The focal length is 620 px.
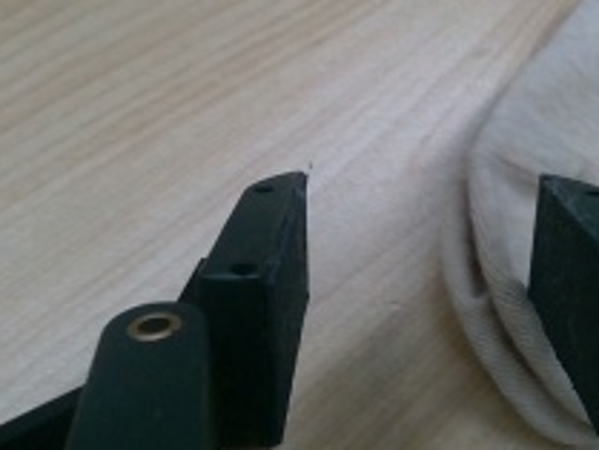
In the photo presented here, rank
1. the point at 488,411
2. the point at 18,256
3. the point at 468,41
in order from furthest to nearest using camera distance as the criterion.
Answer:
the point at 468,41, the point at 18,256, the point at 488,411

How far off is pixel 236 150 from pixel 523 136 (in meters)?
0.07

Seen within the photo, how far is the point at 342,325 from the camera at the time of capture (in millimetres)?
132

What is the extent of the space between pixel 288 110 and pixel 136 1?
0.191ft

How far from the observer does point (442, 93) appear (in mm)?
158

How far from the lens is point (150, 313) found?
0.07m

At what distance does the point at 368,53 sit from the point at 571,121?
5.9 centimetres

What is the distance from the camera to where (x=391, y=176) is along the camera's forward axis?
147 millimetres

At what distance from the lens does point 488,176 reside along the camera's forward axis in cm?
13.0

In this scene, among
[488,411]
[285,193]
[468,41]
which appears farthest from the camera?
[468,41]

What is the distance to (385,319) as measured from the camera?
0.13 meters

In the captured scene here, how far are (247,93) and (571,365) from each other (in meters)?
0.11

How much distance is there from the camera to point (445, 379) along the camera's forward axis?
125 millimetres

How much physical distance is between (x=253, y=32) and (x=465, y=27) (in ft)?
0.19

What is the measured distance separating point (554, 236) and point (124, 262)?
3.62 inches

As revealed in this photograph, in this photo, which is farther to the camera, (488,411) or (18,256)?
(18,256)

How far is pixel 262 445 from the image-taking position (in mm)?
82

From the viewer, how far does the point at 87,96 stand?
16.2 cm

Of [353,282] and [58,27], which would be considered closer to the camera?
[353,282]

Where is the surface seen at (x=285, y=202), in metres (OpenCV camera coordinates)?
(-0.002, -0.004, 0.095)

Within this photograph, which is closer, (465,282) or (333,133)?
(465,282)

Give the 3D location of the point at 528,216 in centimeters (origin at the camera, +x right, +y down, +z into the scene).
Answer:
(4.6, -0.2, 12.2)

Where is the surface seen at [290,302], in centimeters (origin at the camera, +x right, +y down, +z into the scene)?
(-0.1, 1.1, 9.0)
